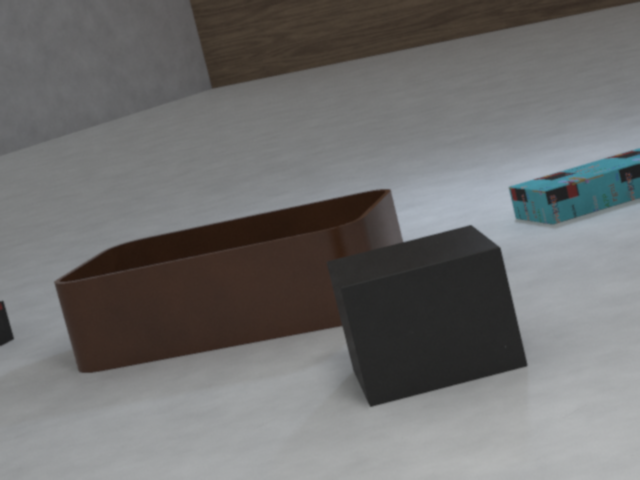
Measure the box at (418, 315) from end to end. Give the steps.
True size ~ 12.7 cm
Edges: (345, 335), (510, 292)
Size in pixels = sqrt((510 - 345)**2 + (335 - 292)**2) = 171 px
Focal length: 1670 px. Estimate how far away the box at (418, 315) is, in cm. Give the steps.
Distance from the camera = focal length * true size / size in pixels = 1670 * 12.7 / 171 = 124.0 cm
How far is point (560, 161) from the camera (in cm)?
216.0
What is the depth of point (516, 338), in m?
1.204
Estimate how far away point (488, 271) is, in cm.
119.5
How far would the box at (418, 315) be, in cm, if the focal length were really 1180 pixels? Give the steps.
Distance from the camera = focal length * true size / size in pixels = 1180 * 12.7 / 171 = 87.6 cm
